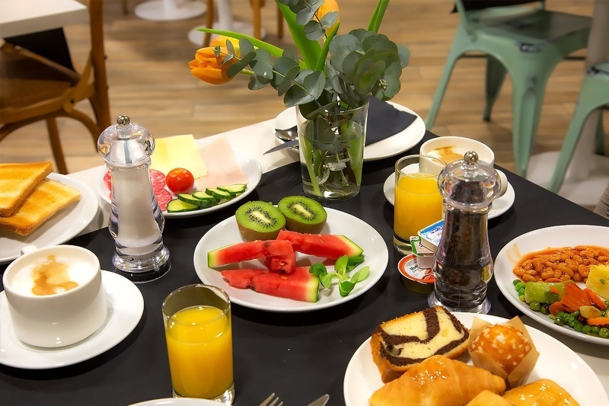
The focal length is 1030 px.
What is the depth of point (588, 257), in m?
1.099
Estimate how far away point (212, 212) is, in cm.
123.5
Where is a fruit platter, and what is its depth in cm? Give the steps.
Pixel: (276, 254)
Endpoints: (194, 257), (387, 260)
Span in the image = sqrt((387 - 194)**2 + (260 - 257)**2) = 193 px
True span ~ 20.5 cm
Depth = focal length * true span / span in the image = 1030 * 20.5 / 193 = 109.4 cm
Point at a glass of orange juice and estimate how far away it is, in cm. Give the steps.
Pixel: (200, 343)
Endpoints: (192, 285), (206, 398)
Span in the image = sqrt((206 - 192)**2 + (398 - 285)**2) = 114 px
True span ~ 10.3 cm
Depth = focal length * true span / span in the image = 1030 * 10.3 / 114 = 93.1 cm
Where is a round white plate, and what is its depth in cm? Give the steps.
Pixel: (288, 305)
Endpoints: (196, 270), (387, 257)
Span in the image = sqrt((387 - 196)**2 + (270 - 257)**2) = 191 px
True span ~ 20.9 cm
Depth = focal length * true span / span in the image = 1030 * 20.9 / 191 = 112.7 cm
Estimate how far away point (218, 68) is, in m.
1.134
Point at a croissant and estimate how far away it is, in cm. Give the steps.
Pixel: (437, 385)
Endpoints: (373, 393), (501, 378)
Span in the image = sqrt((501 - 373)**2 + (393 - 378)**2) = 129 px
True span ~ 11.2 cm
Depth = focal length * true span / span in the image = 1030 * 11.2 / 129 = 89.4 cm
